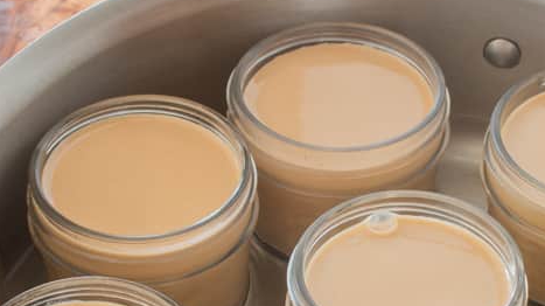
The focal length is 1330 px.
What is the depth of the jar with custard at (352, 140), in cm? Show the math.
Opposite edges: (287, 30), (285, 257)
True size ≈ 11.3 cm
Size in pixels = √((287 - 285)² + (257 - 30)²) = 227 px
Distance from the camera = focal length × true size / size in pixels = 1330 × 11.3 / 227 = 66.2 cm
